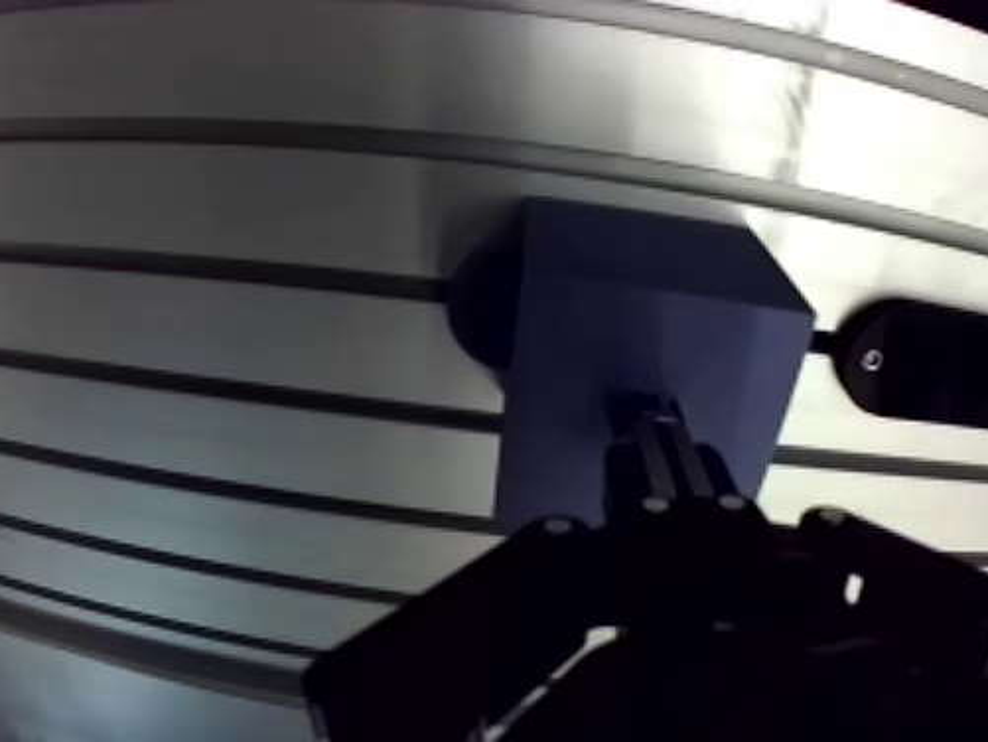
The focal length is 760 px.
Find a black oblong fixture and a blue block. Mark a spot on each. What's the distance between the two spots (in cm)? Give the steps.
Black oblong fixture: pixel (941, 364), depth: about 24.1 cm
Blue block: pixel (665, 310), depth: about 18.0 cm
Gap across the image: about 11.6 cm
Depth gap = 24.1 - 18.0 = 6.1 cm
Straight-line distance = sqrt(gap across the image^2 + depth gap^2) = sqrt(11.6^2 + 6.1^2) = 13.1 cm
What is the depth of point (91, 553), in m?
0.326
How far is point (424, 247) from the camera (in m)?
0.247
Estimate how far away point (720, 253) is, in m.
0.209
